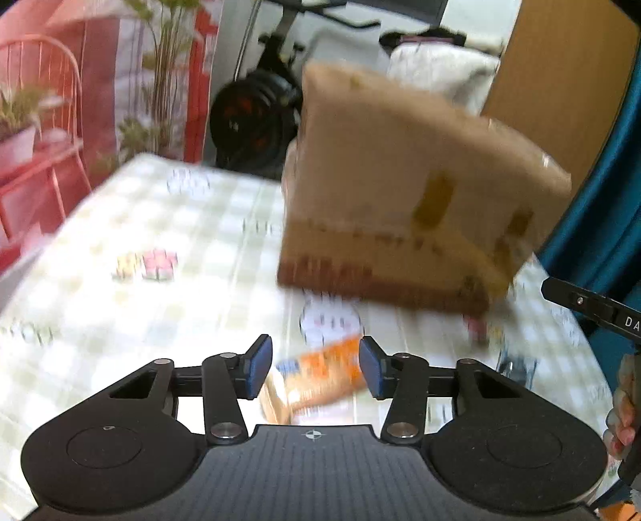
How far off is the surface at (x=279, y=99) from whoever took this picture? Its depth is about 102.4 cm.
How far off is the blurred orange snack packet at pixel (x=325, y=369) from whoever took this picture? Its depth is about 24.6 cm.
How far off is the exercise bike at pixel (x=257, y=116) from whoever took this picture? Its depth is about 111.4 cm.
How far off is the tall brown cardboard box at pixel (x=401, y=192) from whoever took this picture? Its depth is about 24.4 cm.
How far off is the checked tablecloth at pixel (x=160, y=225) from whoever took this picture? Its depth is about 36.2 cm.
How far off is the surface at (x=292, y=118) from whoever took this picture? Its depth is about 109.4 cm.
